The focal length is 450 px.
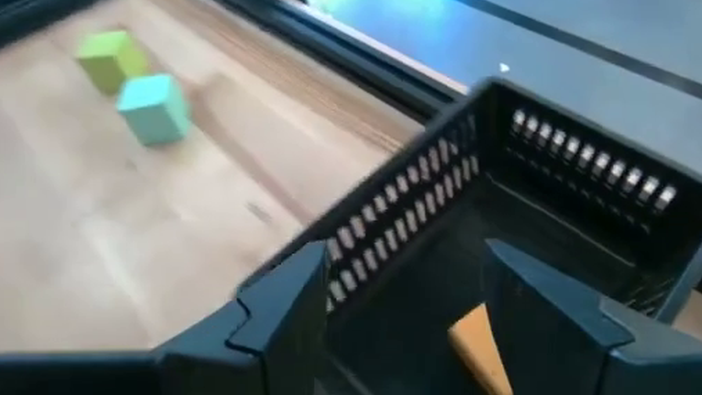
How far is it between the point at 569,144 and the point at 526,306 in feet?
0.487

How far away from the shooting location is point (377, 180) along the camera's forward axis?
0.191 metres

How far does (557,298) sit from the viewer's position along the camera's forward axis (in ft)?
0.236

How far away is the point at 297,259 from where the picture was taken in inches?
3.73

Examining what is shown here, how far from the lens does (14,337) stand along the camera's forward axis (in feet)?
0.736

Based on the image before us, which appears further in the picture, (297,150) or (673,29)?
(673,29)

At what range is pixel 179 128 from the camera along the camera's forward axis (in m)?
0.292

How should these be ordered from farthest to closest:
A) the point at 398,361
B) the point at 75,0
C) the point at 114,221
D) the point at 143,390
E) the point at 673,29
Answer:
1. the point at 673,29
2. the point at 75,0
3. the point at 114,221
4. the point at 398,361
5. the point at 143,390

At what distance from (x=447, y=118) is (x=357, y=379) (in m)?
0.122

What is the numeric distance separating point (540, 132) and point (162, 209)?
20.9cm

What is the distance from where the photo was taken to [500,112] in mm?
221

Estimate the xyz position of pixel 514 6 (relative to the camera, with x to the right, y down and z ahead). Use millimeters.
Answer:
(694, -810, 1842)

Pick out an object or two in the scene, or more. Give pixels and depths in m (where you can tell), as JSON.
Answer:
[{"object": "black bin", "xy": [580, 160], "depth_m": 0.201}, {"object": "orange block", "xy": [483, 347]}]

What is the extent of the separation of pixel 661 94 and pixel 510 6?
0.713 metres

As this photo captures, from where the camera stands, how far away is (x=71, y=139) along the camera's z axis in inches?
12.22

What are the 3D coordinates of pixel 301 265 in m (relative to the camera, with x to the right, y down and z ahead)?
(-0.010, 0.014, 0.091)

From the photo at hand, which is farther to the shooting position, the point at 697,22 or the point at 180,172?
the point at 697,22

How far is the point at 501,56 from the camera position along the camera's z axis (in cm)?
167.0
